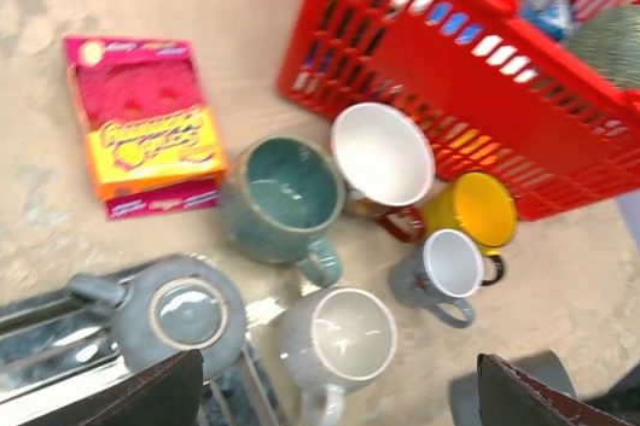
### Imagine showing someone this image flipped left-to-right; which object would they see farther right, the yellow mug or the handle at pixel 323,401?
The handle

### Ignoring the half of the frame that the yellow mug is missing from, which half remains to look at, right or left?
Right

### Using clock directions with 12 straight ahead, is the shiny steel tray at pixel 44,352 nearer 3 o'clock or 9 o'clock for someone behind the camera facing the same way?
9 o'clock

